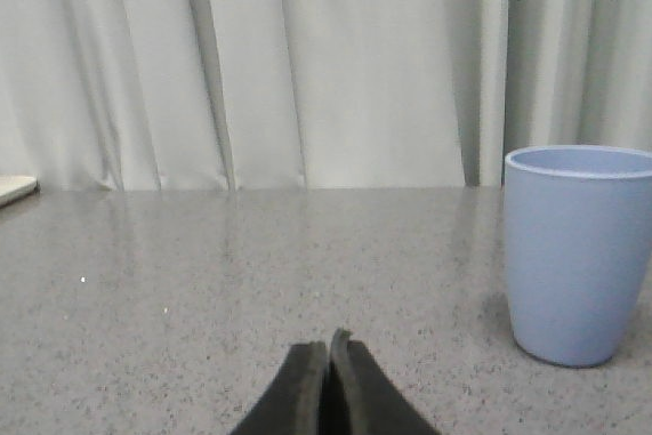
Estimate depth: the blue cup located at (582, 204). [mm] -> About 258 mm.
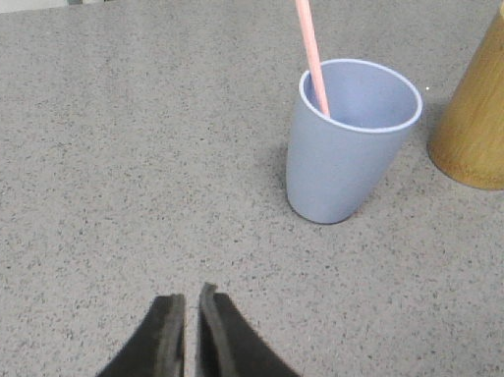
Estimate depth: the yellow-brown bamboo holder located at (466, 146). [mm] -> About 393 mm.
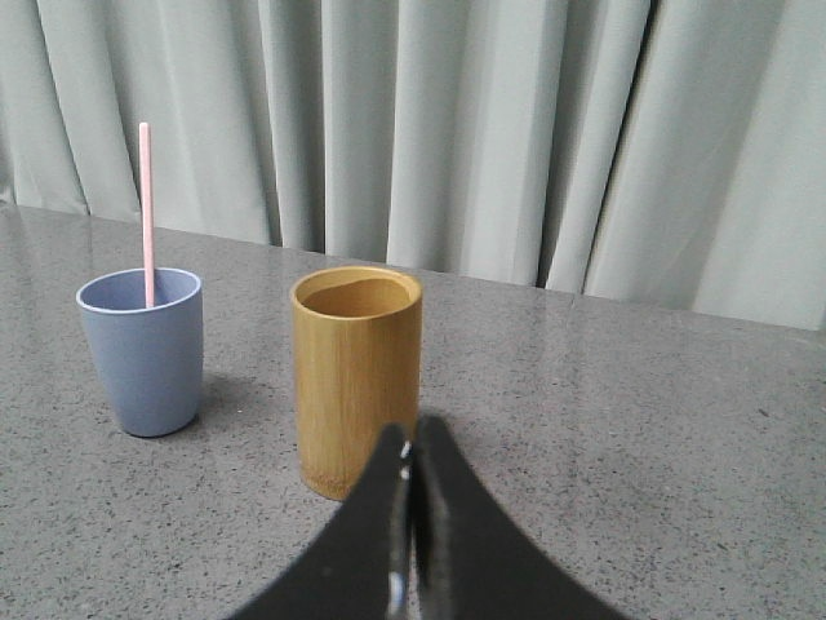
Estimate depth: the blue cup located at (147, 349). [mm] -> About 415 mm.
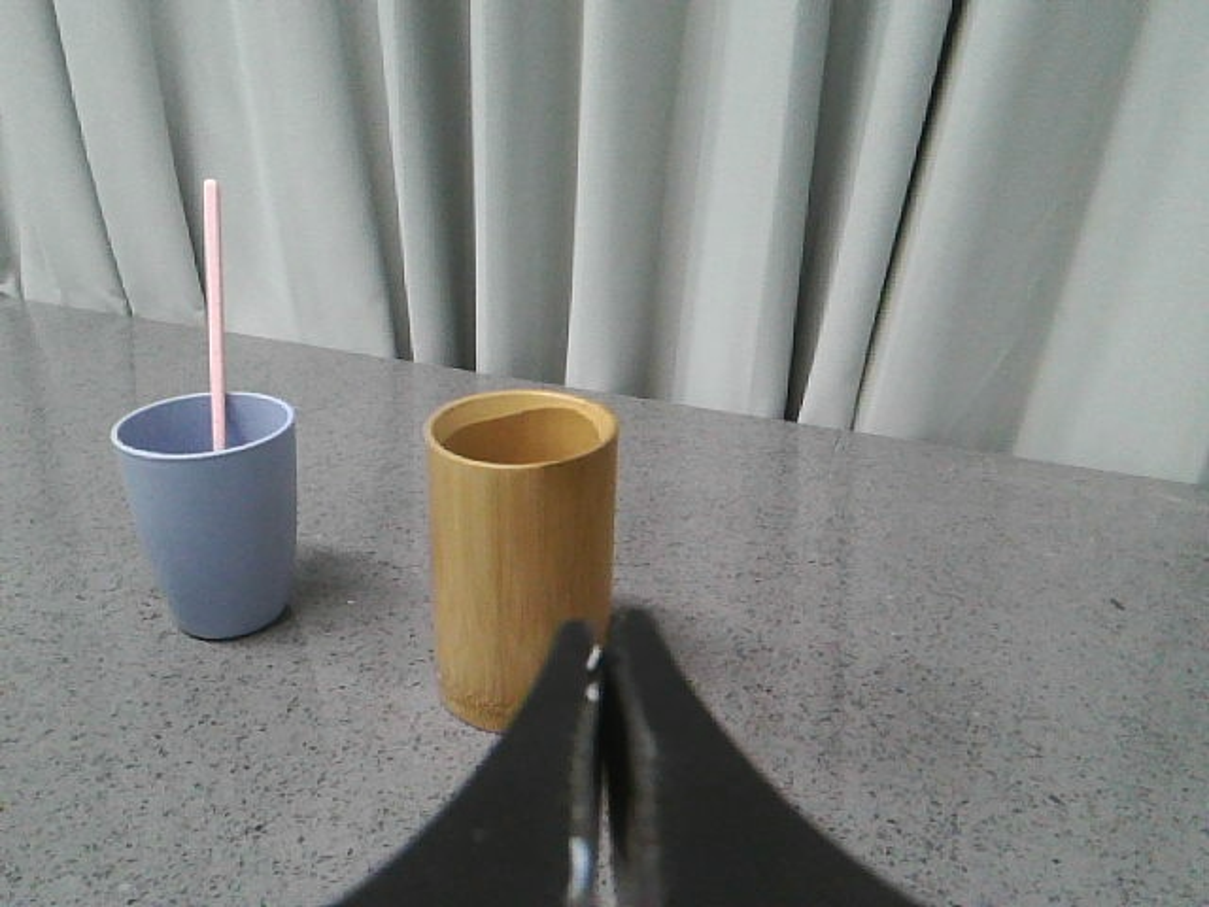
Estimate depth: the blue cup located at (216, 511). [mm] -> About 415 mm.
